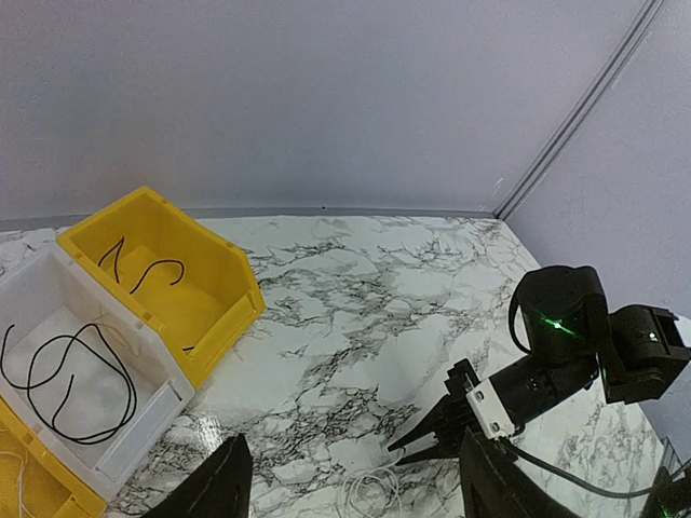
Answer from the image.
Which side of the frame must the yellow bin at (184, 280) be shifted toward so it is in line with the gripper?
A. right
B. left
A
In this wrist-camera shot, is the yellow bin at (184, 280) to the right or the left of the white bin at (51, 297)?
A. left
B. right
B
